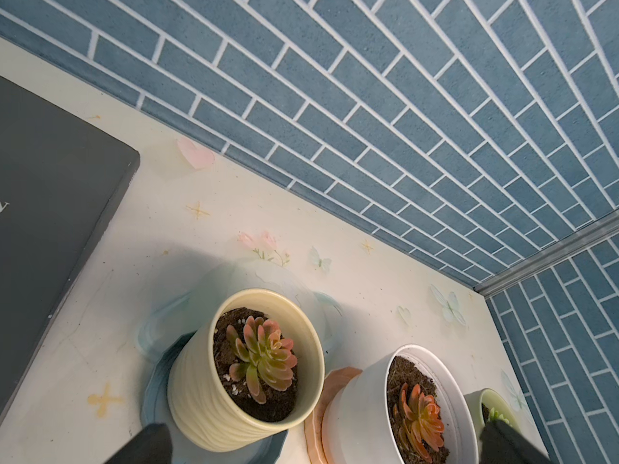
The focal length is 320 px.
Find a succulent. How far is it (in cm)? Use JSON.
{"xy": [423, 426], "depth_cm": 30.1}
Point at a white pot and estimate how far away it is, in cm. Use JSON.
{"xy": [359, 446], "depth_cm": 28.9}
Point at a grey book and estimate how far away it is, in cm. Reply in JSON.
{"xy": [2, 181], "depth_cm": 25.9}
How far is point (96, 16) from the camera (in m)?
0.386
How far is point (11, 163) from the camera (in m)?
0.270
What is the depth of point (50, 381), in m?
0.244
